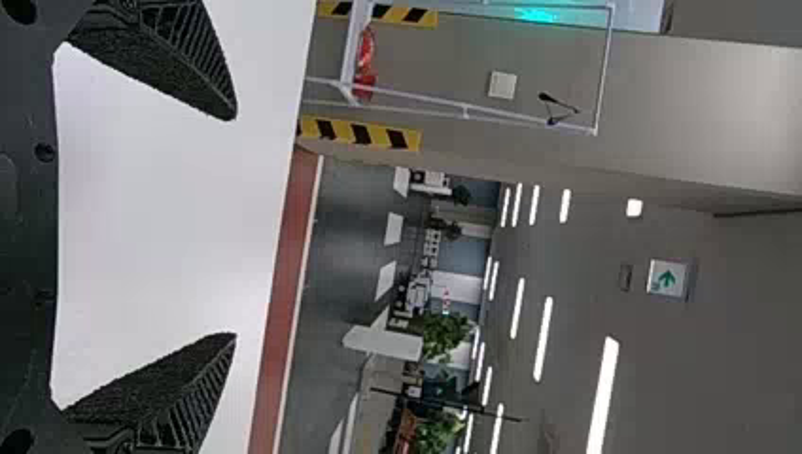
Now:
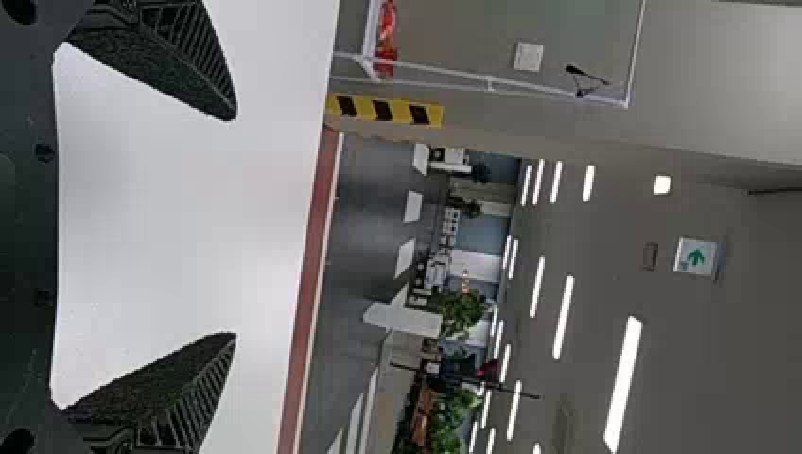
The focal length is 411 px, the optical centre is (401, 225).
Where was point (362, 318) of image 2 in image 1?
[341, 342]
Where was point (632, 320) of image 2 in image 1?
[610, 341]
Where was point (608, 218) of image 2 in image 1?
[584, 240]
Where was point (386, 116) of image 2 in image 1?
[365, 140]
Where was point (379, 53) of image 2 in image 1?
[357, 80]
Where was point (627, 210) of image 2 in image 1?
[602, 232]
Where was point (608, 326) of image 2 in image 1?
[587, 347]
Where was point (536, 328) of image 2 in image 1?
[517, 350]
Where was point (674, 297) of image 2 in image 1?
[648, 318]
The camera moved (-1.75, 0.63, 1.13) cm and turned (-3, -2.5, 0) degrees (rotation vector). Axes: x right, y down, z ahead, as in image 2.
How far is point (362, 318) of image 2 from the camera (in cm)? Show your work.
Match in image 1: (341, 342)
Lens distortion: small
With the camera's turn undone = (341, 342) rotated by (3, 2.5, 0) degrees = (360, 318)
Parallax in x = 360 − 362 = -2 px, too small to triangulate
Estimated depth ≈ 483.5 cm
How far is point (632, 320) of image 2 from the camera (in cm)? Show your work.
Match in image 1: (610, 341)
Lens distortion: small
With the camera's turn undone = (610, 341) rotated by (3, 2.5, 0) degrees = (630, 321)
Parallax in x = 630 − 632 = -2 px, too small to triangulate
Estimated depth ≈ 372.2 cm
